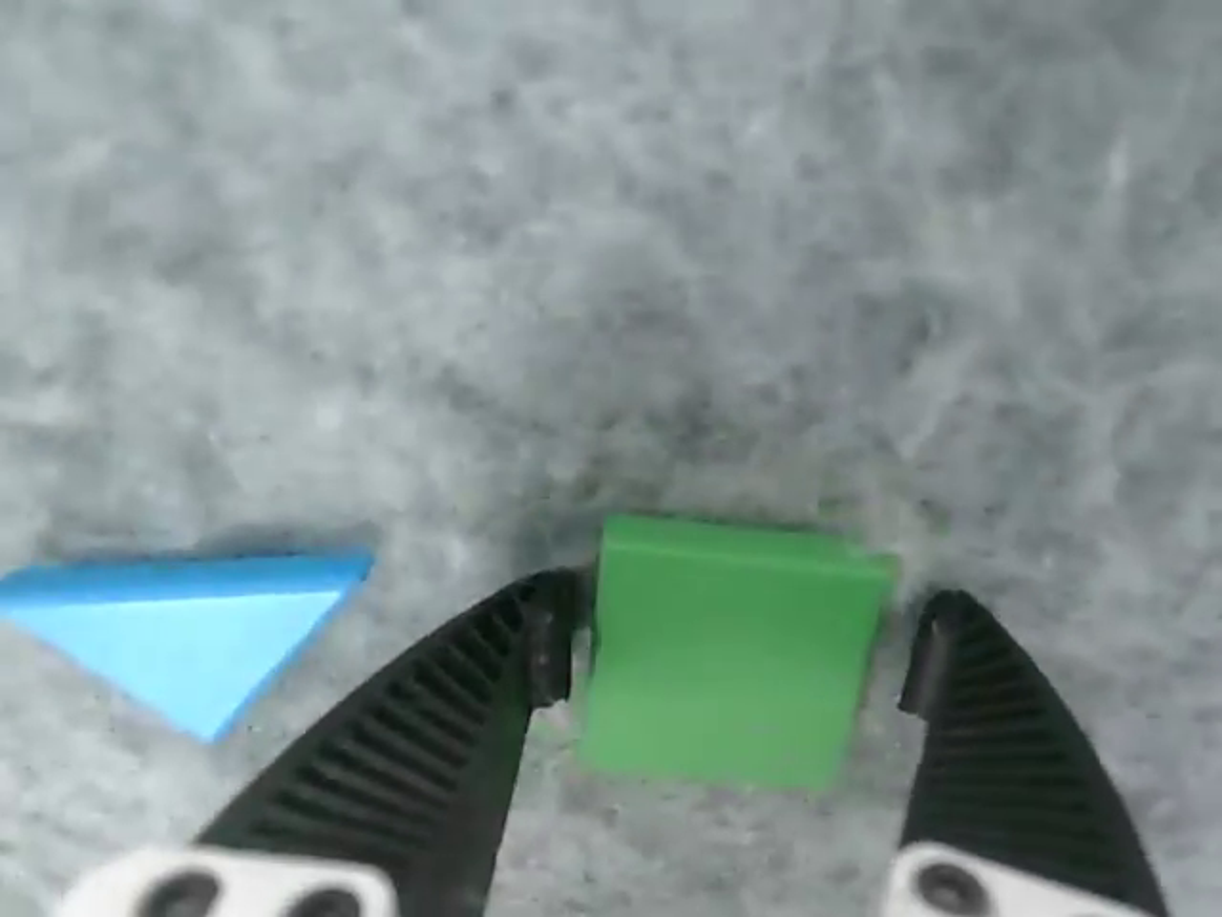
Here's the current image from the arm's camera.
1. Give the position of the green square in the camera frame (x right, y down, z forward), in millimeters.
(14, 22, 111)
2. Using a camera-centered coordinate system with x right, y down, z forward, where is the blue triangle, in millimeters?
(-56, 23, 111)
